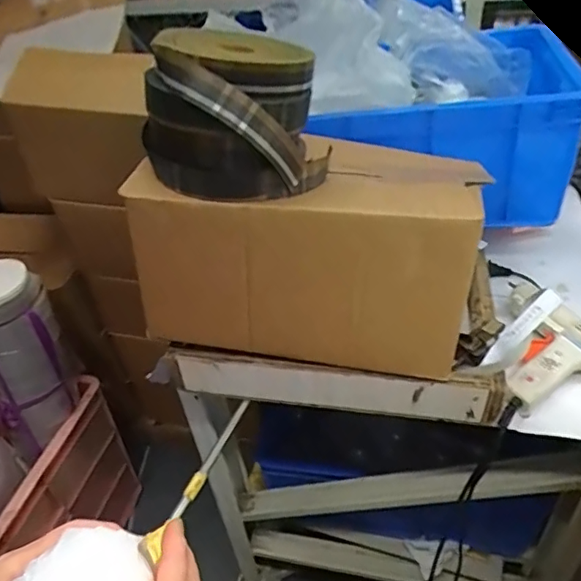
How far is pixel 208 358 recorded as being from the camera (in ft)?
2.091

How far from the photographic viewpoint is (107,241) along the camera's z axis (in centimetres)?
118.0

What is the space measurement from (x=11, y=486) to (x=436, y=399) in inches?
34.70

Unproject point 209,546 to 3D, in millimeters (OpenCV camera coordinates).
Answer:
(-185, 587, 1204)

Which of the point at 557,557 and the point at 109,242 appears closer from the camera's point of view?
the point at 557,557

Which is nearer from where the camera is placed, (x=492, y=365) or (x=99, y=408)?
(x=492, y=365)

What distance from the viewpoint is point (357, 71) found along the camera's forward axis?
71.0 centimetres

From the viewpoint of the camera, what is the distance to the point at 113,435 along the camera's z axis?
127.9cm

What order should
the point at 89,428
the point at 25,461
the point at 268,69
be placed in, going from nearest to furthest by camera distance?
the point at 268,69
the point at 25,461
the point at 89,428

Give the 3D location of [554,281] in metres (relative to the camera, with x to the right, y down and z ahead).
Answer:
(0.402, -0.014, 0.801)

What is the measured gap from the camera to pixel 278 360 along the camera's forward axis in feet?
2.045

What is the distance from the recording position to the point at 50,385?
1.043m

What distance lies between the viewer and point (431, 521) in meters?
1.004

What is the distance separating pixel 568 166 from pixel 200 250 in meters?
0.506

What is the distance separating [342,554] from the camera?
1071 mm

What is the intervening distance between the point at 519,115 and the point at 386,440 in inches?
22.93

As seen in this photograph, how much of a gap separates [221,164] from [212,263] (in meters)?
0.147

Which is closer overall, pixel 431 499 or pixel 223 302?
pixel 223 302

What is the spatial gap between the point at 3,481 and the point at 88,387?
24.2cm

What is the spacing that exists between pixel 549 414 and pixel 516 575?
21.89 inches

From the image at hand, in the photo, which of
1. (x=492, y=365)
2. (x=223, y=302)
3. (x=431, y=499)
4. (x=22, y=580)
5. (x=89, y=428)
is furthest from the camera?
(x=89, y=428)

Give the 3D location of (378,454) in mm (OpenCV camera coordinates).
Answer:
(161, 298, 958)

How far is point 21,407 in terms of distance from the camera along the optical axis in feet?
3.367
